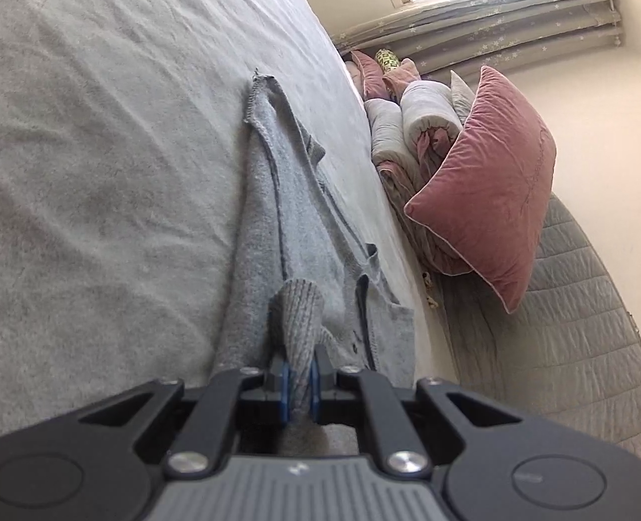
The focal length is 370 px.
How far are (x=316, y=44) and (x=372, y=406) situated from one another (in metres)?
0.891

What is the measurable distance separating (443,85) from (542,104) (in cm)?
110.4

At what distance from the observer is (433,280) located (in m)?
1.133

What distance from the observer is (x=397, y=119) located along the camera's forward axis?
1091mm

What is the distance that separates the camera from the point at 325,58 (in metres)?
0.811

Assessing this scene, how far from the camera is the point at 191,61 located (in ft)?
0.606

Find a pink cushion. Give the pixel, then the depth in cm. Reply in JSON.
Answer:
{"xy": [492, 191], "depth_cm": 82.2}

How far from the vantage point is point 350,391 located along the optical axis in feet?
0.347

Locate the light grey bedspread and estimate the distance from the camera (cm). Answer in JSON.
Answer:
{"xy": [50, 137], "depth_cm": 8.6}

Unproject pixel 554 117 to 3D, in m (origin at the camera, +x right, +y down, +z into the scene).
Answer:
(1.341, -0.805, 1.711)

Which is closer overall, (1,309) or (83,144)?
(1,309)

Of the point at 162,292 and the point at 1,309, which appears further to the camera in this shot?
the point at 162,292

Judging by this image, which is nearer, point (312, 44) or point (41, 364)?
point (41, 364)

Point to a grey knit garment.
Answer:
(280, 211)

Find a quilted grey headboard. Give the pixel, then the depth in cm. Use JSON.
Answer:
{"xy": [576, 338], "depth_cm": 92.8}

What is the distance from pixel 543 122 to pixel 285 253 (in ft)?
3.836

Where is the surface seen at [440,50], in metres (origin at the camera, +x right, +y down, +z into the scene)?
(0.784, -1.333, 2.035)

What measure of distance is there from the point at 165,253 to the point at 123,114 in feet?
0.188

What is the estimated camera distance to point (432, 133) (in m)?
0.926

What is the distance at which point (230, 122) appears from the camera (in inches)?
8.39

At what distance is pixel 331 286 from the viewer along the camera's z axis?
10.64 inches
